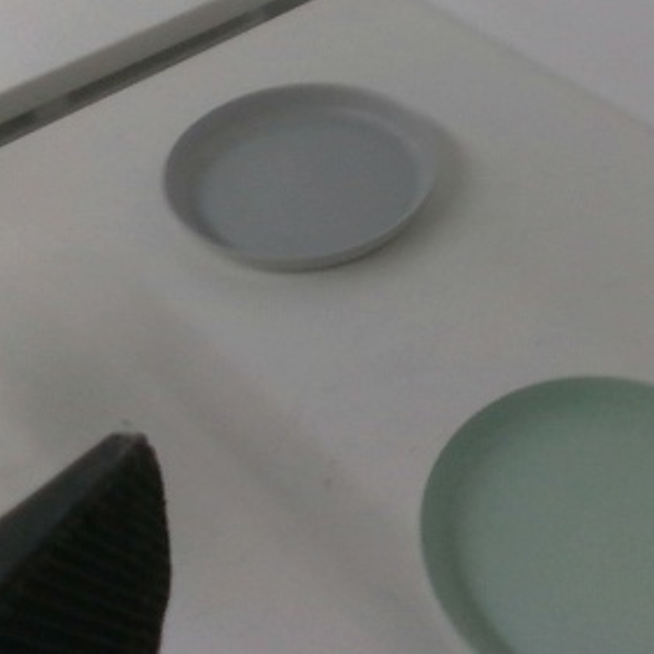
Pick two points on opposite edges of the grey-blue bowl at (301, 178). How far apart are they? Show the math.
Real span ~ 19.3 cm
Opposite edges: (164, 178), (452, 178)
Apparent span = 452 - 164 = 288 px
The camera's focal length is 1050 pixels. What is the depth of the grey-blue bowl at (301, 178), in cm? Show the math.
Distance from the camera = focal length * real span / apparent span = 1050 * 19.3 / 288 = 70.4 cm
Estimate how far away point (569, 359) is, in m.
0.60
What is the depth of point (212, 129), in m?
0.74
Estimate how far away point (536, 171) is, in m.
0.71
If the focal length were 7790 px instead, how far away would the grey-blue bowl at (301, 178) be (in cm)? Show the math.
Distance from the camera = focal length * real span / apparent span = 7790 * 19.3 / 288 = 522.0 cm
